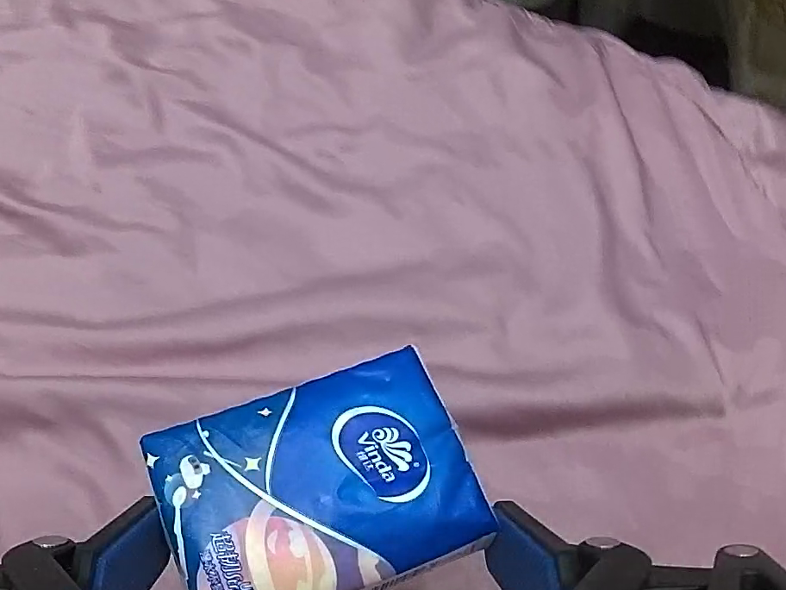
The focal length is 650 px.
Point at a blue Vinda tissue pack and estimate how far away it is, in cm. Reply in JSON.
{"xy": [310, 489], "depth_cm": 12.2}
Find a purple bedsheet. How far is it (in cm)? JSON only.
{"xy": [310, 173], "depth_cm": 29.5}
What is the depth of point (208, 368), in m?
0.240
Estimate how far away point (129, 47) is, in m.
0.364
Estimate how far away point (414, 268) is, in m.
0.261
